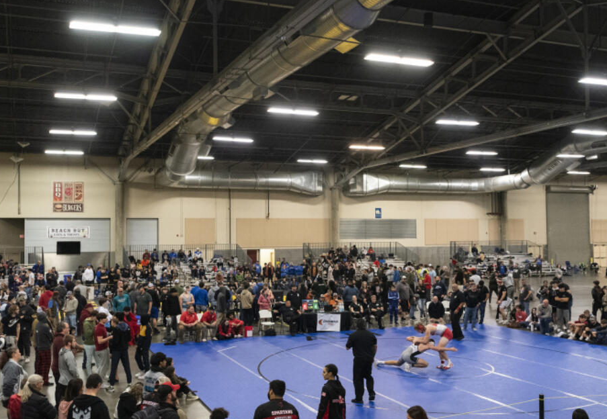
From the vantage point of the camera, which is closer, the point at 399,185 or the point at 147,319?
the point at 147,319

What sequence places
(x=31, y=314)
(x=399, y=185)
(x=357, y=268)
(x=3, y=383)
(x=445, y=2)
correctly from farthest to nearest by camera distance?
(x=399, y=185)
(x=357, y=268)
(x=445, y=2)
(x=31, y=314)
(x=3, y=383)

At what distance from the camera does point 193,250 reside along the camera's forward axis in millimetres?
34583

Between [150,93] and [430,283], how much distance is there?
1402 centimetres

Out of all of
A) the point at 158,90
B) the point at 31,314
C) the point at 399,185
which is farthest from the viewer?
the point at 399,185

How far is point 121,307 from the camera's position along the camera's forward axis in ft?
49.6

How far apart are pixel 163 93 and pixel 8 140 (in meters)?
11.8

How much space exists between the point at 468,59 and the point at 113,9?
1173cm

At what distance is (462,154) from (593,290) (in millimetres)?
18165

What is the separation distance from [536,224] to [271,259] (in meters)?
21.3

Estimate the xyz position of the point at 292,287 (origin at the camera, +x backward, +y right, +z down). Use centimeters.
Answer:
(-2296, -46, 318)

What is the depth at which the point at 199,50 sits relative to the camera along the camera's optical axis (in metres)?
19.5

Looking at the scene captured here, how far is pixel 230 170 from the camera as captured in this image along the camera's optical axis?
35.4 meters

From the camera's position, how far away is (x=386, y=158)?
31.0 metres

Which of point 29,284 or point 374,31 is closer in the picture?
point 374,31

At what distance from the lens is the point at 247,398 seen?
35.1 ft

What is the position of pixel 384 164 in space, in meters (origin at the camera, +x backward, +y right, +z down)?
(-35.27, 5.07, -2.76)

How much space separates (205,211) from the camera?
35.6m

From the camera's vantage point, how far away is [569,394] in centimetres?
1072

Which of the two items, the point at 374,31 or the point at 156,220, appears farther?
the point at 156,220

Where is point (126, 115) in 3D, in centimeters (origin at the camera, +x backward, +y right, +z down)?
(-2644, -811, -432)

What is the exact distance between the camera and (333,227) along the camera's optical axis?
37700mm

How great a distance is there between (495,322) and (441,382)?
9382 mm
